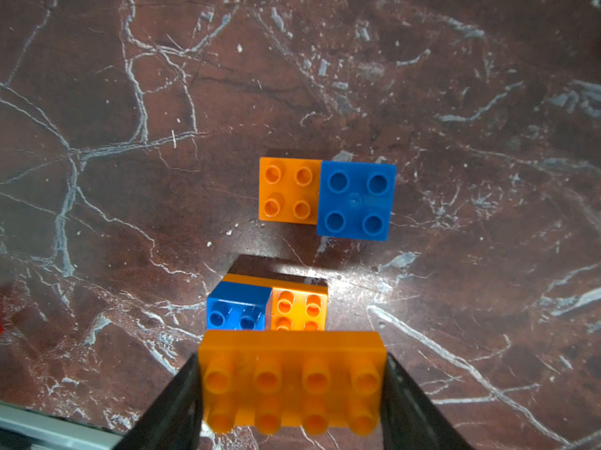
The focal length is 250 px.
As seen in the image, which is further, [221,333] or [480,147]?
[480,147]

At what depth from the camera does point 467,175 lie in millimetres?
134

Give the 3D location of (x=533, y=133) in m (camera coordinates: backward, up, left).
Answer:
(-0.127, 0.041, -0.112)

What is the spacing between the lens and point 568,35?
0.117 meters

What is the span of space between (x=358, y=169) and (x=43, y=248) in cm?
21.3

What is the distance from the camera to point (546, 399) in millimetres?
159

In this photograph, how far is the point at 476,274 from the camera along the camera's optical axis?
0.476 feet

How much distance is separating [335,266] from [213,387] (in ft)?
0.291

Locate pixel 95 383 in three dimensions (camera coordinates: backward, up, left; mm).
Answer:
(-189, -113, 158)

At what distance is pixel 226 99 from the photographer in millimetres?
135

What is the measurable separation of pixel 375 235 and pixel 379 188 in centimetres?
1.9

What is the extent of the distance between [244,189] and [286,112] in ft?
0.150

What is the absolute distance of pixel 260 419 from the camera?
0.086 meters

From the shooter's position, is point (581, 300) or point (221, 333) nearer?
point (221, 333)

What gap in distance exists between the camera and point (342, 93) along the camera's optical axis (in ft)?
0.426

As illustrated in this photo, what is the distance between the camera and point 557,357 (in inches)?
5.99

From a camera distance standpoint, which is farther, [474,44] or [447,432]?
[474,44]

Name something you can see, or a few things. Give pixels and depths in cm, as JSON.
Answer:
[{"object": "orange brick", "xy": [290, 347], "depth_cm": 8.7}]
